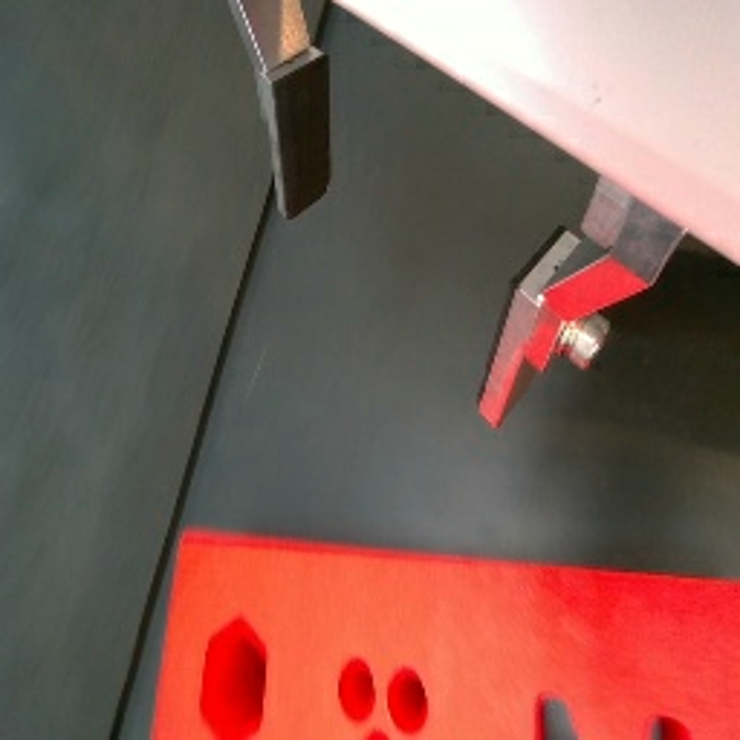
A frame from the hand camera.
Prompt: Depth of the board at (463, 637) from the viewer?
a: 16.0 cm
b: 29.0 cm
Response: a

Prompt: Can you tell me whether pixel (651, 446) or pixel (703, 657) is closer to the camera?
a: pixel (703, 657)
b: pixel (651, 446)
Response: a

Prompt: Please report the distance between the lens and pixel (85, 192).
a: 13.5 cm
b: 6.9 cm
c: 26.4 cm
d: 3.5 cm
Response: c

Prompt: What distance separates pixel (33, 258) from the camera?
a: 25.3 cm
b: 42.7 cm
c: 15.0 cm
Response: a

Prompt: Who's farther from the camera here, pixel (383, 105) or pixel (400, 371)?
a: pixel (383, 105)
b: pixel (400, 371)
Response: a

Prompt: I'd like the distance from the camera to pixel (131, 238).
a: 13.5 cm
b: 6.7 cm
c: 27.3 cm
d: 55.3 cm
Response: c

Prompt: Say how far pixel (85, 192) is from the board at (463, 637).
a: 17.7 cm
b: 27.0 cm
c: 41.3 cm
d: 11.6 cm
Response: b

